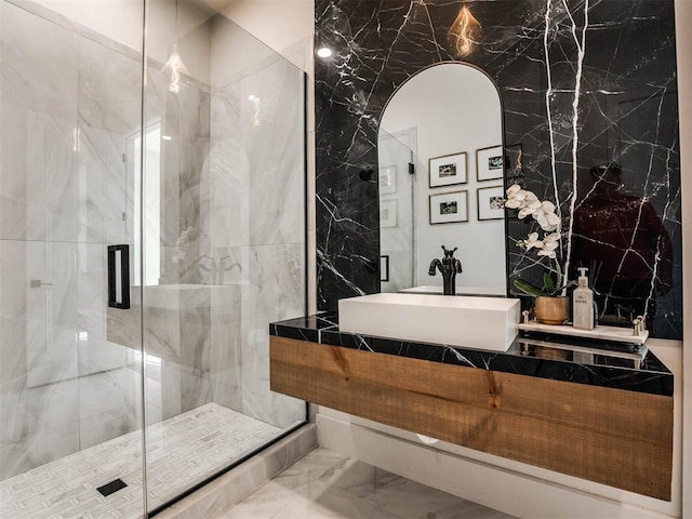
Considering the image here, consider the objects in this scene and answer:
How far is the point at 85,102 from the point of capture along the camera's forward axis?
1.72 meters

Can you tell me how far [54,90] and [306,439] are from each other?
7.00 feet

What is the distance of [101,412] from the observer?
1.75 m

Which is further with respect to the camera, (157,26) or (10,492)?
(157,26)

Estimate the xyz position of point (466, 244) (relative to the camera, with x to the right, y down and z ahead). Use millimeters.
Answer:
(556, -67, 1688)

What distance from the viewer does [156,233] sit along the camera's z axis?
1.69 m

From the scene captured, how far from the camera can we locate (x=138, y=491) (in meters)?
1.51

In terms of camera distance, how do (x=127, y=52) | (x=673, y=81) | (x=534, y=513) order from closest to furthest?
1. (x=673, y=81)
2. (x=534, y=513)
3. (x=127, y=52)

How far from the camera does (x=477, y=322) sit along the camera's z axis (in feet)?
3.79

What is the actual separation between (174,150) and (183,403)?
1.23 meters

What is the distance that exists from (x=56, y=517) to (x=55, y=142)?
1.54 metres

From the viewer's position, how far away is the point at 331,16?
210 cm

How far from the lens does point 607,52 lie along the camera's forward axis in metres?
1.38

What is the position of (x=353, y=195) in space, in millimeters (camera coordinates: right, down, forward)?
(39, -357, 2029)

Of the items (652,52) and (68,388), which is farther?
(68,388)

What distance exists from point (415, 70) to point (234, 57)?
97 centimetres

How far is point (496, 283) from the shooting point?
1604 millimetres

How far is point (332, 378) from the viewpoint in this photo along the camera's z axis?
1.41 metres

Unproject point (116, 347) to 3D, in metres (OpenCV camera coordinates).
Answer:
(-1.10, 0.42, 1.76)

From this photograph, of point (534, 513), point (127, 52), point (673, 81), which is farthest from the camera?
point (127, 52)

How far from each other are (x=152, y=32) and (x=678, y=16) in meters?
2.09

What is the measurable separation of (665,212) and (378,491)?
1.65 meters

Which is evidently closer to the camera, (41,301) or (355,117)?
(41,301)
